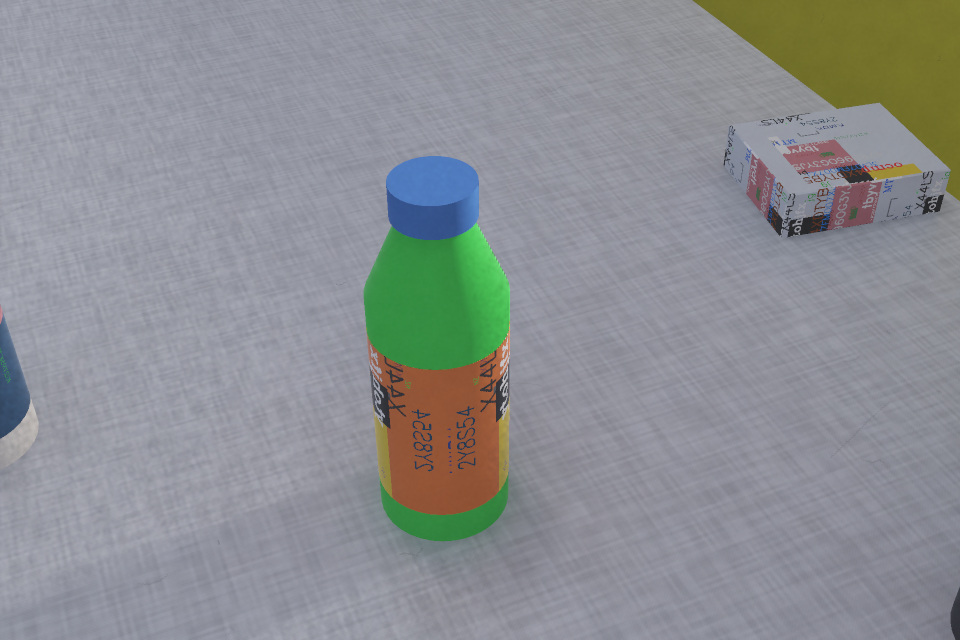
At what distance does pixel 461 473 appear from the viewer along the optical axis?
0.444m

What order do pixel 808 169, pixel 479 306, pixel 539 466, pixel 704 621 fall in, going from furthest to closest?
pixel 808 169, pixel 539 466, pixel 704 621, pixel 479 306

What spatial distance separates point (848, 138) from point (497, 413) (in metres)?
0.306

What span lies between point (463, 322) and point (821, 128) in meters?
0.328

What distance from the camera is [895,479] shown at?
1.603 ft

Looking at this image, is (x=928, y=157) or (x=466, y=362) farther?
(x=928, y=157)

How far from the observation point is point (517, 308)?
0.577 metres

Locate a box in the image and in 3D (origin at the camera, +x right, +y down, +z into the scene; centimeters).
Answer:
(834, 169), at (18.0, -7.6, 61.9)

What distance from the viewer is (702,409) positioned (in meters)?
0.521

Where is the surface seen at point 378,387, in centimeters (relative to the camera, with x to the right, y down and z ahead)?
(-3.6, 2.4, 43.2)

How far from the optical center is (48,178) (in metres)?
0.670

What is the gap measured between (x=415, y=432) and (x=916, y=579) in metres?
0.193

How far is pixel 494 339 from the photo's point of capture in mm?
415

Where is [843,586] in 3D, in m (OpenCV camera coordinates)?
(0.133, 0.098, 0.447)

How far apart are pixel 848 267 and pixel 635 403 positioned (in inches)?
5.89

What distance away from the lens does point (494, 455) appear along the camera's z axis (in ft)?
1.476

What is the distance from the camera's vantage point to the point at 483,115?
0.719m

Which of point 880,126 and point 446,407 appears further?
point 880,126
